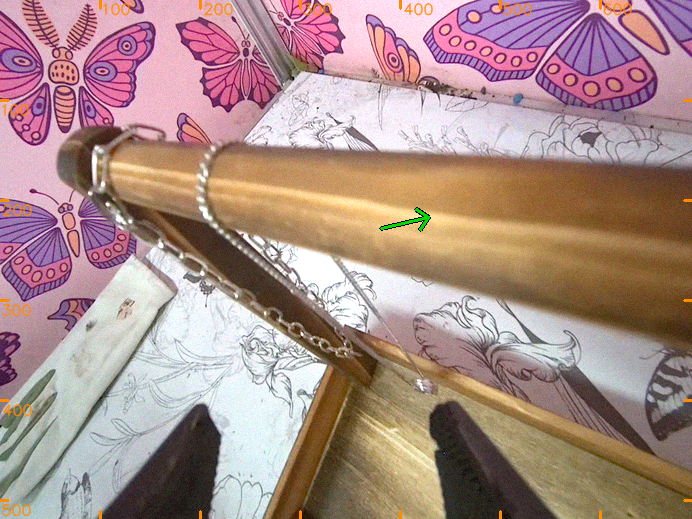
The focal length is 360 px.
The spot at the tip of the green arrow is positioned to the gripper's right.
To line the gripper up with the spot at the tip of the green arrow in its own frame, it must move 68 mm up.
